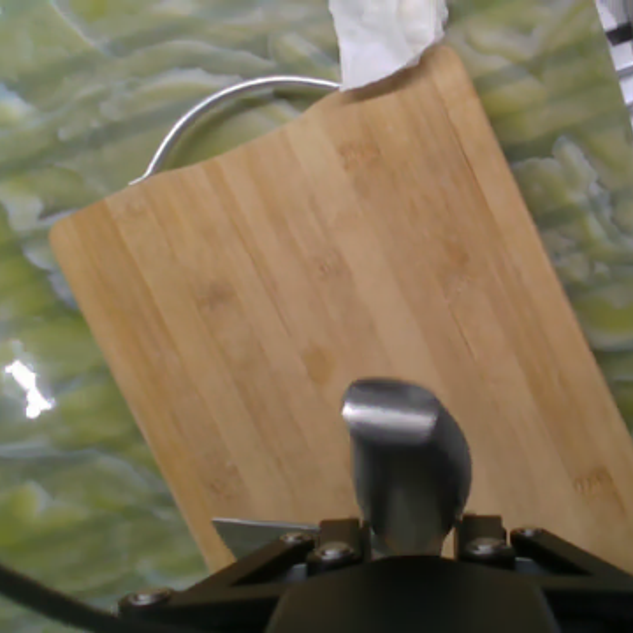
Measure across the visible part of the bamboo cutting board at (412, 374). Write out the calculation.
Actual span ≈ 23.3 cm
Endpoints: (169, 483), (567, 305)
Span in pixels = √((567 - 169)² + (483 - 305)²) = 436 px
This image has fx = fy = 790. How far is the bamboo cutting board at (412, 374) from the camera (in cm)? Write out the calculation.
Depth = focal length · actual span / span in pixels = 790 · 23.3 / 436 = 42.2 cm
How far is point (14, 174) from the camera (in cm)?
43.3
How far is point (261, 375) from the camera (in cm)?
42.2
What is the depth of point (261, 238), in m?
0.414
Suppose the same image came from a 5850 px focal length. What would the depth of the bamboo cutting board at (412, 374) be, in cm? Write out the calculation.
Depth = focal length · actual span / span in pixels = 5850 · 23.3 / 436 = 312.6 cm
